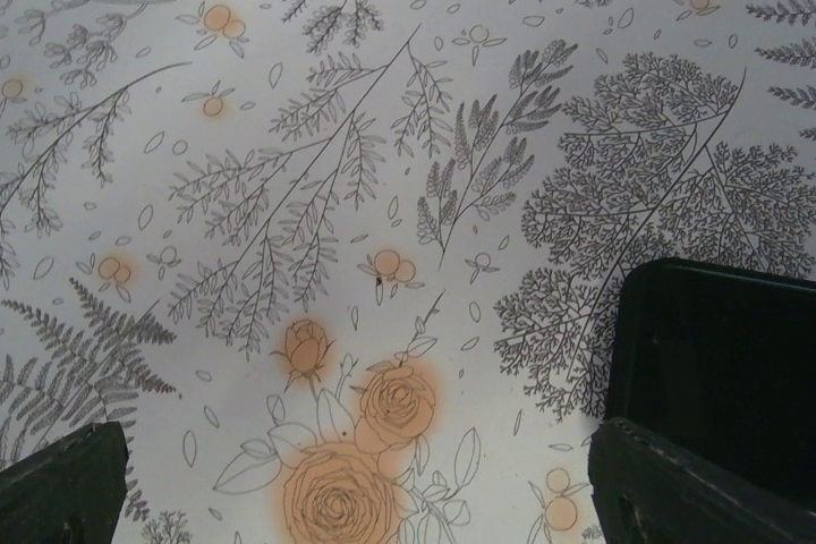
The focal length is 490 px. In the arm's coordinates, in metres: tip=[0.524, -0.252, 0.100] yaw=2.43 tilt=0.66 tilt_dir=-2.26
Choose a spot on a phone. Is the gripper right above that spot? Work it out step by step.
Phone: at (716, 379)
Spot straight below the gripper: (361, 416)
Offset right in the image ≈ 0.126 m
Offset up in the image ≈ 0.013 m
Image right, in the arm's axes = (cos(yaw), sin(yaw)) = (cos(2.43), sin(2.43)) = (-0.757, 0.653)
Image up, in the arm's axes = (-sin(yaw), cos(yaw)) = (-0.653, -0.757)
Move = offset right × image right + offset up × image up = 0.126 × (-0.757, 0.653) + 0.013 × (-0.653, -0.757) = (-0.104, 0.072) m
Target = tip + move = (0.524, -0.252) + (-0.104, 0.072) = (0.420, -0.180) m
Length of the move = √((-0.104)² + 0.072²) = 0.126 m
Lined up (within 0.02 m)? 0.126 ≥ 0.02, so no
